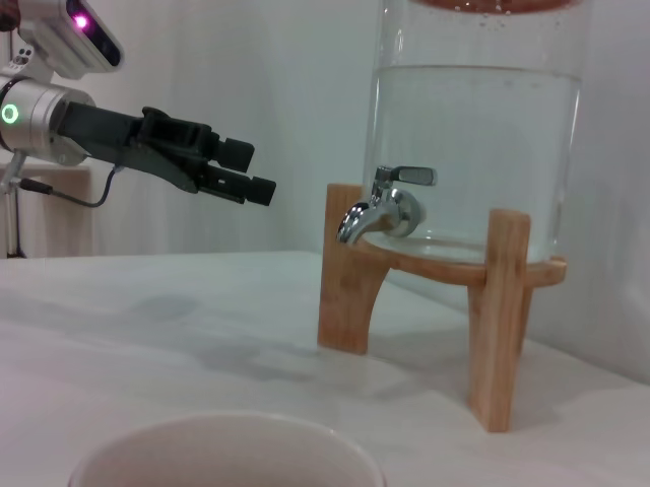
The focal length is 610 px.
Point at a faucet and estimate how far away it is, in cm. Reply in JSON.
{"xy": [391, 212], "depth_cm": 43.1}
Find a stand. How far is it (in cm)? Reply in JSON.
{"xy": [502, 284], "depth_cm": 40.3}
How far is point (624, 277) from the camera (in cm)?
55.0
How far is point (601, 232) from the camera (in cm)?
56.5
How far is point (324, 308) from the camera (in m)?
0.544
